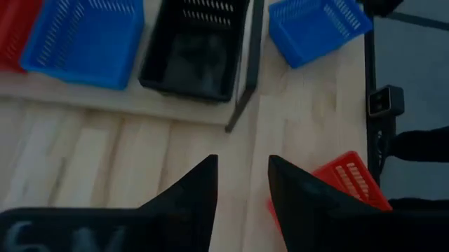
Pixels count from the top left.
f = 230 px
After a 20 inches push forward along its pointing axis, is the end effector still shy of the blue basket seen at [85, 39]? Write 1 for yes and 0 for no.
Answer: 0
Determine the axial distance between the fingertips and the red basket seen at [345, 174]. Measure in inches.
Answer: 8.2 inches more.
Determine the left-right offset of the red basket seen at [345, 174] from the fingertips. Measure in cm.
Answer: Approximately 17.4 centimetres to the right.
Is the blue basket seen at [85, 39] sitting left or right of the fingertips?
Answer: Left!
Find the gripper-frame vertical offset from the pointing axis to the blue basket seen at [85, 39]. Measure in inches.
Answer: Move 2.6 inches up.
